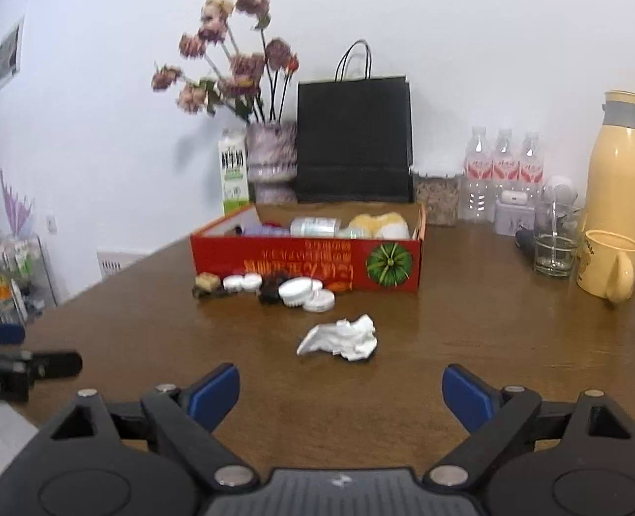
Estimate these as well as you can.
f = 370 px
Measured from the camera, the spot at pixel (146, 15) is 0.947 m away.
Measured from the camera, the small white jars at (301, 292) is 0.427 m away.
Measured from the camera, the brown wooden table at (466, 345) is 0.336 m away.
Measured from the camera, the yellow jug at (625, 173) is 0.415 m away.
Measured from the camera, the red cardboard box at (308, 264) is 0.479 m away.
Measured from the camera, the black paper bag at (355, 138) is 0.765 m away.
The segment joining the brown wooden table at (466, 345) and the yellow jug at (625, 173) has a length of 0.414 m.
